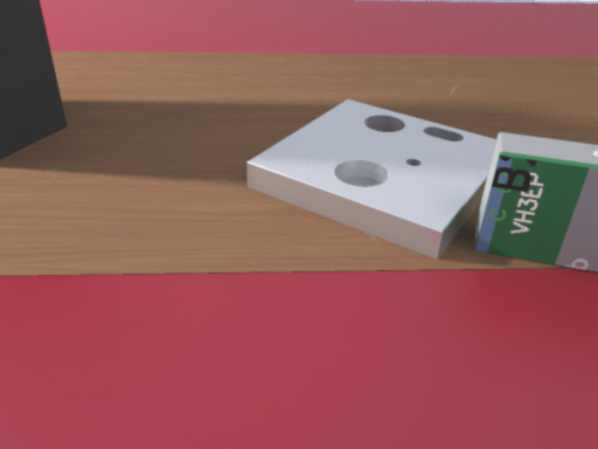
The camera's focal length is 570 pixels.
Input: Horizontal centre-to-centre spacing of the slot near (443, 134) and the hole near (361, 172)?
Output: ~6.2 cm
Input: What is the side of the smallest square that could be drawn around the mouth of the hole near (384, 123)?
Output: ~2.1 cm
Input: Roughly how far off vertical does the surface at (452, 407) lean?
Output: ~90 deg
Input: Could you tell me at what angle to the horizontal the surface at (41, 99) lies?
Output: ~90 deg
